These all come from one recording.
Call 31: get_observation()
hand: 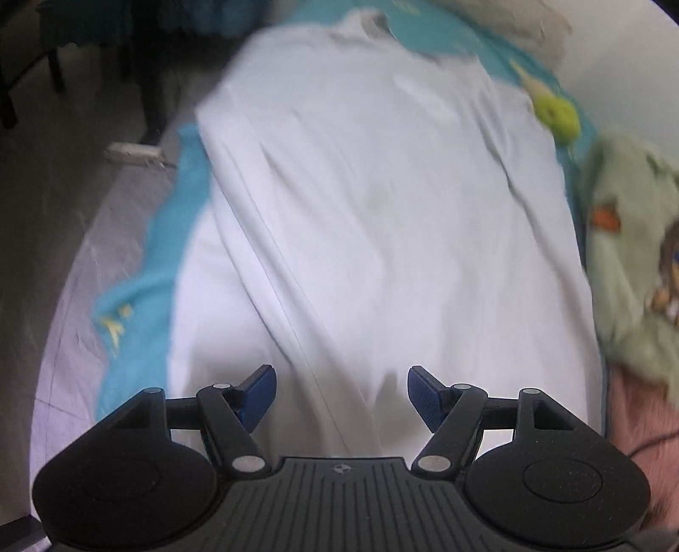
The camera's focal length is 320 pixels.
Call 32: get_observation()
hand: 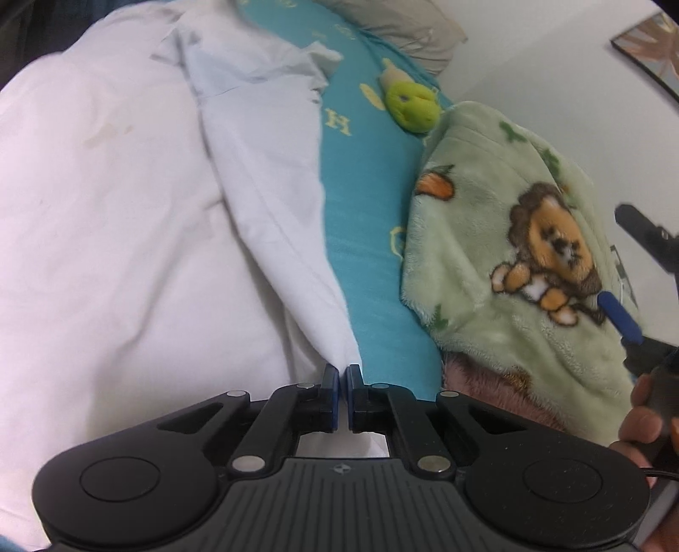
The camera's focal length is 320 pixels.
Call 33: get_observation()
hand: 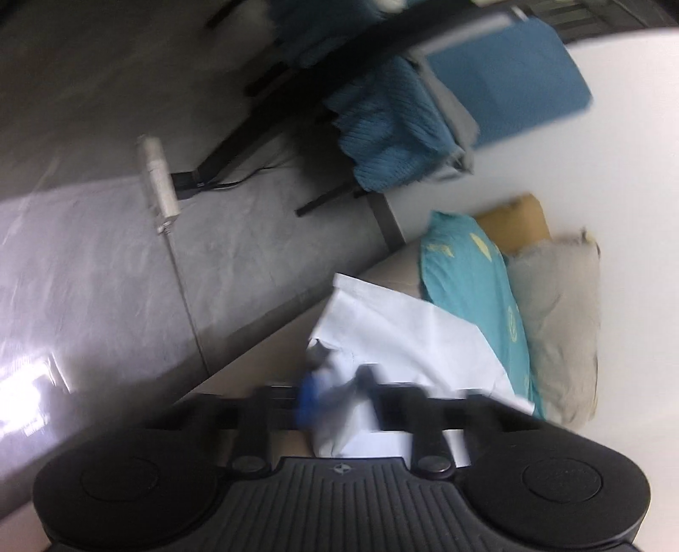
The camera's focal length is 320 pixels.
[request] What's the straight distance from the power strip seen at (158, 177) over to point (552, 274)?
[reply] ~988mm
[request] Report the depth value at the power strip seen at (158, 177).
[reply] ~535mm
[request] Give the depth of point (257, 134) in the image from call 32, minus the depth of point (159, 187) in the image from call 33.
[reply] -271mm
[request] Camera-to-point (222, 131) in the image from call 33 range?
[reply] ~792mm
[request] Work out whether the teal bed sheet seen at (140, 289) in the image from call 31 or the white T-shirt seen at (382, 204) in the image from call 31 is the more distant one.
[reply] The white T-shirt
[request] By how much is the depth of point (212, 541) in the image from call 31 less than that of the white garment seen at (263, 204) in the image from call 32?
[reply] 194mm
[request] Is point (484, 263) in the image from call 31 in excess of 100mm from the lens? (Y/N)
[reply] Y
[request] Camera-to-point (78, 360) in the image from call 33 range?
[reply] ~351mm
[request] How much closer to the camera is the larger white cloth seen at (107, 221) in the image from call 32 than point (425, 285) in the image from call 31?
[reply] 99mm
